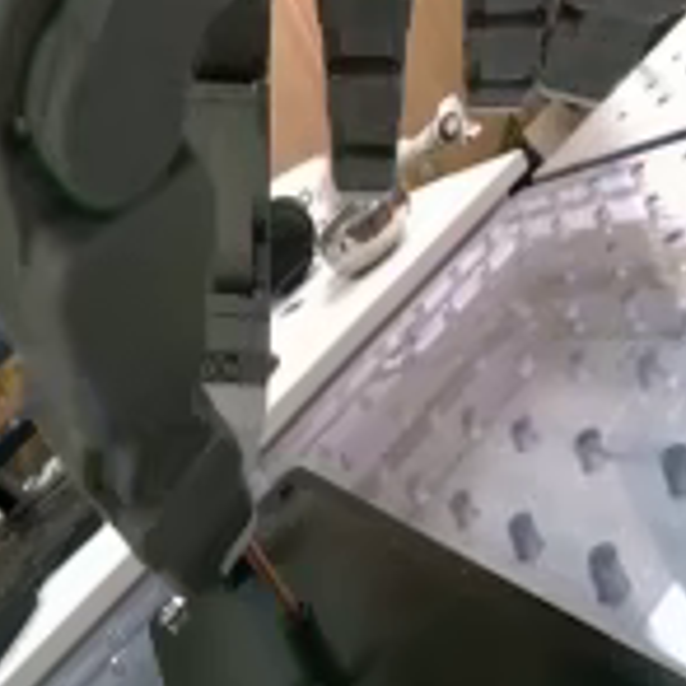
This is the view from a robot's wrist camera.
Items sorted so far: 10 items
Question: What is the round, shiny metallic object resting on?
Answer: A white surface

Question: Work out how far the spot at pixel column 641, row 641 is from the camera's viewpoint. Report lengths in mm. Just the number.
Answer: 112

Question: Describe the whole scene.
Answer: Dark grey mechanical parts fill the left side and the bottom of the view. Behind them is a white ledge holding a round, shiny object, and to the right is a pale, glossy area dotted with dark grey spots. Brown and dark shapes are visible in the background at the top.

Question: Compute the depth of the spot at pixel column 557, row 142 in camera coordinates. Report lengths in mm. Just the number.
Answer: 2479

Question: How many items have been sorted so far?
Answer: 10 items

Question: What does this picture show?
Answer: A close-up view past dark gripper parts of a white-edged surface with a round metallic object on it, beside a shiny, translucent area with dark spots.

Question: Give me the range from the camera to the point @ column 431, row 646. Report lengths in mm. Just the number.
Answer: 128

